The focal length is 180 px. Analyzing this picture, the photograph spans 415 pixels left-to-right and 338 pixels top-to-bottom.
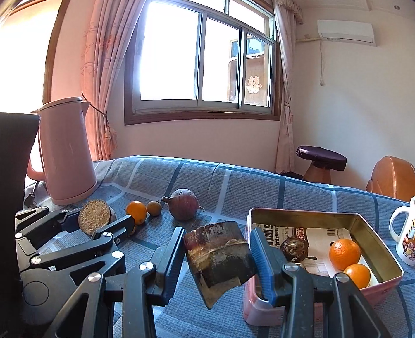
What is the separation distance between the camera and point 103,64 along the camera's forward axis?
2.459ft

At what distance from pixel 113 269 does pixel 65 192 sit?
1.132ft

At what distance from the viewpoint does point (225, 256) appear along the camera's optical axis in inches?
3.26

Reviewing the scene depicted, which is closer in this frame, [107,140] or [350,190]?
[350,190]

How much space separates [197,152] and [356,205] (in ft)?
4.299

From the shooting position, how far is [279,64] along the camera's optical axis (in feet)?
6.155

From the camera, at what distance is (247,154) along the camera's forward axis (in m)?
1.909

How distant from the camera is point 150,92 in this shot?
1179 mm

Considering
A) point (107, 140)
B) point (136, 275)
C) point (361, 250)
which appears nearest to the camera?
point (136, 275)

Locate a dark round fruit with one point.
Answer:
(294, 248)

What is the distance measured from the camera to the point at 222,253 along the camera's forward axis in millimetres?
84

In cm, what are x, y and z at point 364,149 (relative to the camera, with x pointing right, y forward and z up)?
(192.5, 157.5, 29.8)

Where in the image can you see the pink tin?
(370,289)

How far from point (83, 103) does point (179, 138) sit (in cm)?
102.9

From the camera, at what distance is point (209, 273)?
7.8 centimetres

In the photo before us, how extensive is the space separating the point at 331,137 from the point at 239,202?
228.2 cm

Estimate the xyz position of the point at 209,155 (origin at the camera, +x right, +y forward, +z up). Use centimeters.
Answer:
(1.5, 157.4, 12.0)

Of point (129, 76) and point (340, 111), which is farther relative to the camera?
point (340, 111)

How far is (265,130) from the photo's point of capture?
2018 mm
